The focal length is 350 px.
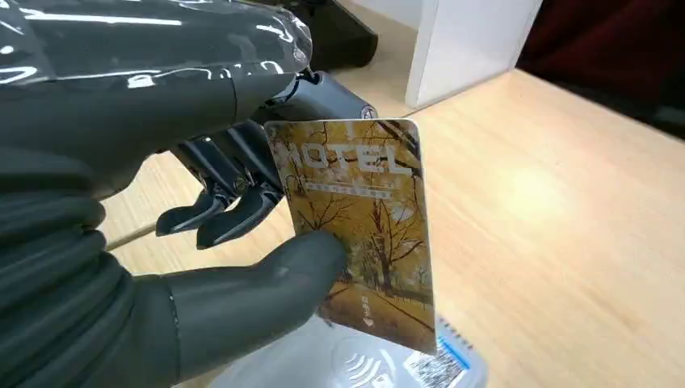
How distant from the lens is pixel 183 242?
0.756 ft

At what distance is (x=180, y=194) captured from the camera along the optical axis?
0.262 m

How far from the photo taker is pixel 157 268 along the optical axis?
0.216 m

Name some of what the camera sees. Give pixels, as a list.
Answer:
- card (359, 226)
